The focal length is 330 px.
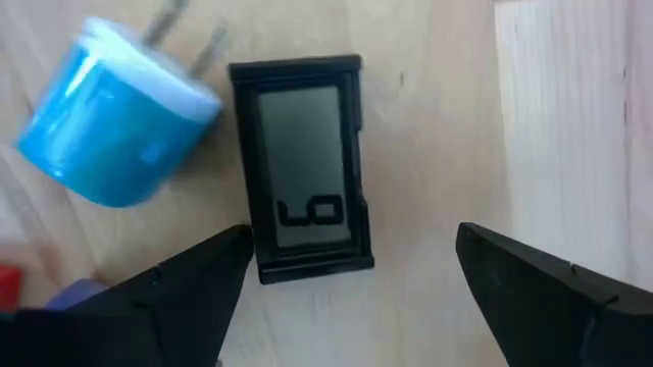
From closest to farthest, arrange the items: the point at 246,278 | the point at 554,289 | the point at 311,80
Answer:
the point at 554,289
the point at 311,80
the point at 246,278

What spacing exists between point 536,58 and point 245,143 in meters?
0.10

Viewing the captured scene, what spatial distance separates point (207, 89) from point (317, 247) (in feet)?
0.19

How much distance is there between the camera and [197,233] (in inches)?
4.18

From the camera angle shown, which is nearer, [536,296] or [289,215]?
[536,296]

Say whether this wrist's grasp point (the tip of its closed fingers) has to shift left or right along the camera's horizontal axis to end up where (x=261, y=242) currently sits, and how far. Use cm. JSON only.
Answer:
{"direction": "left", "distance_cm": 2.9}

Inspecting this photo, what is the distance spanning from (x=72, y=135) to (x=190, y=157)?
0.114 ft

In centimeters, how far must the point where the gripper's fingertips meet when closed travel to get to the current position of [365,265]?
1.1

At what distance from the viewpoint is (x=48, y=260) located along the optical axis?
0.10 m

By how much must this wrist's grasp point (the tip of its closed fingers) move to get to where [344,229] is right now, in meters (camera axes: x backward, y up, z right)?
(0.011, 0.005, -0.005)

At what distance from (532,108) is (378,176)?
5.7cm

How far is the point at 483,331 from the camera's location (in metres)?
0.13

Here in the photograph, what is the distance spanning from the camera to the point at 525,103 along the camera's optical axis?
11.0 centimetres

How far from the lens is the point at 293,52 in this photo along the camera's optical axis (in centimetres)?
9.8

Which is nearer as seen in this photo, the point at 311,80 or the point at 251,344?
the point at 311,80

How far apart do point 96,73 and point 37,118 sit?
0.02 meters

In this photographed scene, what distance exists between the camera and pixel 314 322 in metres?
0.12

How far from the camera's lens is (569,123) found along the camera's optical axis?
0.11 m

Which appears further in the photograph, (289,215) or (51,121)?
(289,215)

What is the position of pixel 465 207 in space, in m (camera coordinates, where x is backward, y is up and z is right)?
(-0.116, -0.008, 0.049)

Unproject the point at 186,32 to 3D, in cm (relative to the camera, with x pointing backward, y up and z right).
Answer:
(-9.3, 4.3, -3.9)

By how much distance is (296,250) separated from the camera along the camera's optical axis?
0.10m

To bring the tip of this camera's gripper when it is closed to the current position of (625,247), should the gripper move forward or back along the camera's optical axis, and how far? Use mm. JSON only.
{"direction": "forward", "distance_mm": 18}

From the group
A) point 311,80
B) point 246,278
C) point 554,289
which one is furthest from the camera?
point 246,278

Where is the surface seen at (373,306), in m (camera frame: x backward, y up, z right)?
(-0.120, -0.045, 0.018)

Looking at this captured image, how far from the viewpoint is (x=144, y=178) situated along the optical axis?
0.251 feet
